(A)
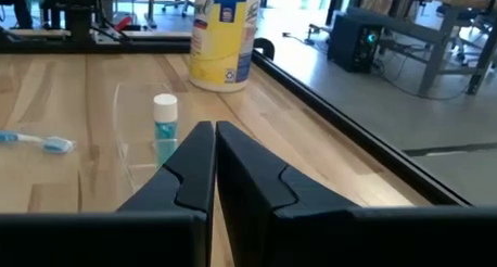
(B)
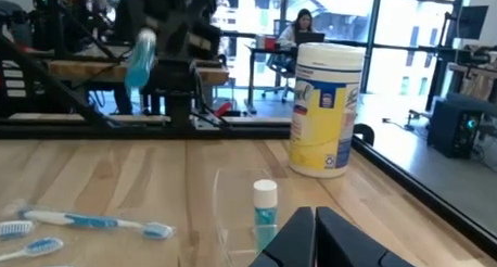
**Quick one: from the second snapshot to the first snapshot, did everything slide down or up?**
up

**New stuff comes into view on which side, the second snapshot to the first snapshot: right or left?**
right

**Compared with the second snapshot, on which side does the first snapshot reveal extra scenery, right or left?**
right

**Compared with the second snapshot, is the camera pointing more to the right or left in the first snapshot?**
right

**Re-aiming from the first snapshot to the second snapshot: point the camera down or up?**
up

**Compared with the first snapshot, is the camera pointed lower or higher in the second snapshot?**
higher

